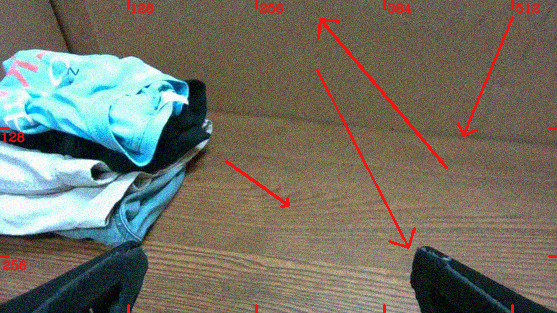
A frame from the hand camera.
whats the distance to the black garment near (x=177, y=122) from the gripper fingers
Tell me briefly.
Something like 306 mm.
